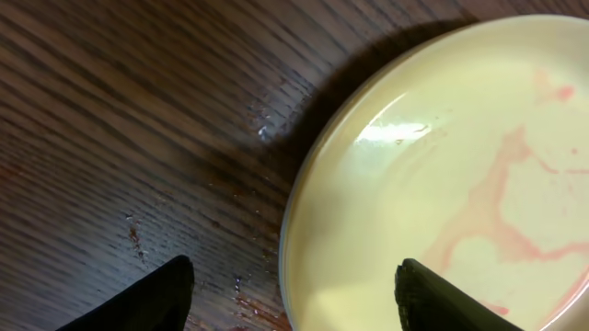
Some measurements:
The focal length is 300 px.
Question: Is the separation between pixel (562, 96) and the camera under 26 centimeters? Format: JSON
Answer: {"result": true}

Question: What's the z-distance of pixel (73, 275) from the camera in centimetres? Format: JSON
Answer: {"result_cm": 12.9}

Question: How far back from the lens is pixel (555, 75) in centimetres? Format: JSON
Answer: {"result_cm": 12.3}

